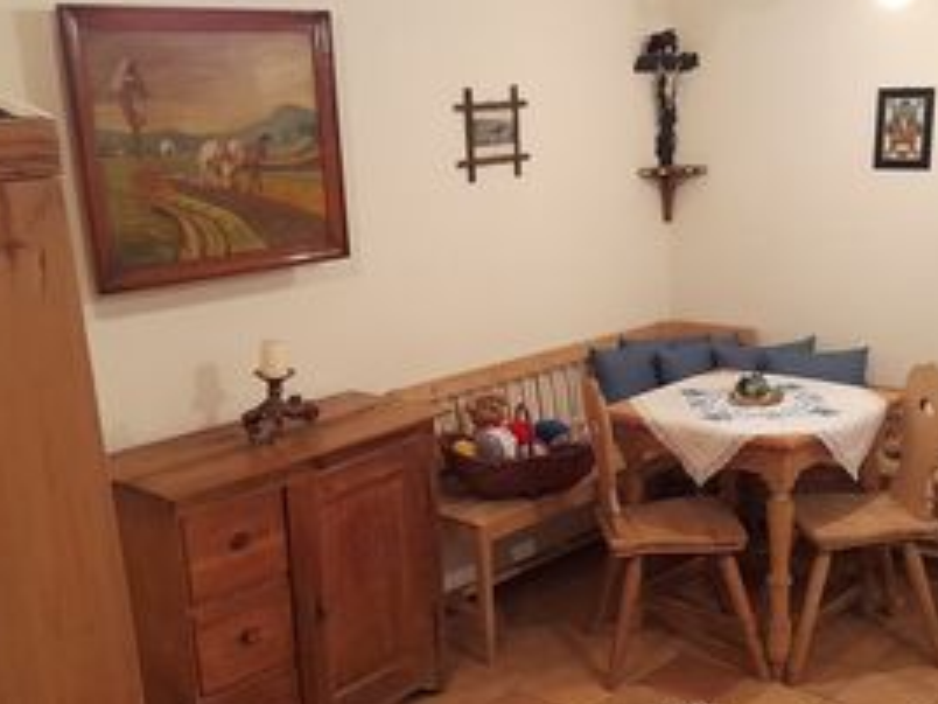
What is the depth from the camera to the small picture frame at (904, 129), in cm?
443.2
